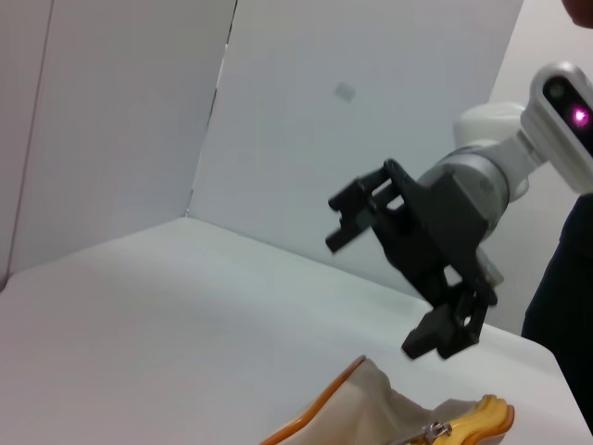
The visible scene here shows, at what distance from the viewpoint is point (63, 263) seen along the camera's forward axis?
637 millimetres

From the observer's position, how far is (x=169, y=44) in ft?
2.406

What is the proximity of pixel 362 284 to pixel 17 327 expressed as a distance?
0.507m

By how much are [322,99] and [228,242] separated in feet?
0.869

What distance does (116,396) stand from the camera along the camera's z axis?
1.430 feet

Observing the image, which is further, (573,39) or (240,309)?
(573,39)

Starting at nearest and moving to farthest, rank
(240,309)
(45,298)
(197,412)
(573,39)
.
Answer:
1. (197,412)
2. (45,298)
3. (240,309)
4. (573,39)

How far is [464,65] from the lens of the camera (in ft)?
2.668

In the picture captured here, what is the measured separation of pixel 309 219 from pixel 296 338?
1.047 ft

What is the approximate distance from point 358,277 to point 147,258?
0.336 m

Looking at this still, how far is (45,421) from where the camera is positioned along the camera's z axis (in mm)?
389

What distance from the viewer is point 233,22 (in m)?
0.888

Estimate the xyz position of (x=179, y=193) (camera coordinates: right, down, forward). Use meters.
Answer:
(-0.178, -0.051, 0.906)

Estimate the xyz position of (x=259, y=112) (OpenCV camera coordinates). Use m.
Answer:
(-0.048, -0.179, 0.901)

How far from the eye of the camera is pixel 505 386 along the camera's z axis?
65.0 cm

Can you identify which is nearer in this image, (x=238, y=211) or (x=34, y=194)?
(x=34, y=194)

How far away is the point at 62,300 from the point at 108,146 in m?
0.208

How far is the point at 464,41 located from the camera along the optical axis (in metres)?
0.808

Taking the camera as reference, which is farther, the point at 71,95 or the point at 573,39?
the point at 573,39

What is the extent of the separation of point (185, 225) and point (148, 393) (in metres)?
0.472

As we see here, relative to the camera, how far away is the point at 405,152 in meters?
0.853

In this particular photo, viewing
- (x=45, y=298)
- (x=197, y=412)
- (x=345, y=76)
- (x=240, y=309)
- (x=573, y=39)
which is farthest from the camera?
(x=573, y=39)

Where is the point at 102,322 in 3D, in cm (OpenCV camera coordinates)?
(-17.8, 9.2, 53.8)
